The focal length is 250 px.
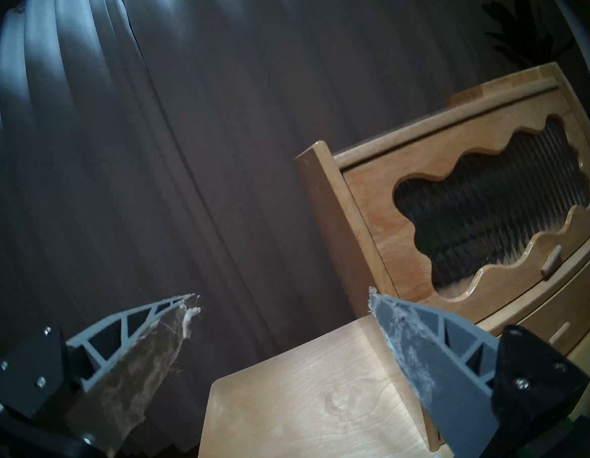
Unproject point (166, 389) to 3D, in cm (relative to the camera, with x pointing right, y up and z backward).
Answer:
(-59.8, -74.9, -101.9)

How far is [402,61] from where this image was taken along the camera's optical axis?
3.155 ft

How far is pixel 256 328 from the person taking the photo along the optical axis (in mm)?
1045

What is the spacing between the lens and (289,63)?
93.8cm

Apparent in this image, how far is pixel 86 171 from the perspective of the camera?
851 mm

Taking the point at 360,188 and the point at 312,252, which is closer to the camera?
the point at 360,188

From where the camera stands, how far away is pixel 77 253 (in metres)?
0.88

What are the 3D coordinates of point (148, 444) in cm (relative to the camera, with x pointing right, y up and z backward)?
(-78.8, -117.0, -105.8)

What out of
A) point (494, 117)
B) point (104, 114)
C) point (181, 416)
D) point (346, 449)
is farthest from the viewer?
point (181, 416)

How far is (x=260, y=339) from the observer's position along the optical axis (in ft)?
3.46

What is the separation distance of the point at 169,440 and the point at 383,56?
2116 millimetres

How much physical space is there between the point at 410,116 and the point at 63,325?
182.4 centimetres

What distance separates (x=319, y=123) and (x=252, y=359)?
1.06 m

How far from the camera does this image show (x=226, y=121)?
0.93 m

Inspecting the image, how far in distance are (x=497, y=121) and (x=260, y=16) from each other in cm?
107.4

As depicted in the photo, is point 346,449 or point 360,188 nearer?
point 360,188

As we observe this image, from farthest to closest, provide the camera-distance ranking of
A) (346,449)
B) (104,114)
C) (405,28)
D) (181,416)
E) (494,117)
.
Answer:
1. (181,416)
2. (405,28)
3. (104,114)
4. (346,449)
5. (494,117)

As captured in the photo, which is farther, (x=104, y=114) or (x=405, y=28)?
(x=405, y=28)

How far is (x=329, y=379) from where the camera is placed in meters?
0.45

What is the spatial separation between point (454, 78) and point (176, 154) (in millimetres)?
1269

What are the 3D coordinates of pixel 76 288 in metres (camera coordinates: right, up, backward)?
(-0.934, -0.254, -0.901)

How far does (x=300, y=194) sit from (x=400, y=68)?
688 mm

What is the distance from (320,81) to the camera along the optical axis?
37.95 inches
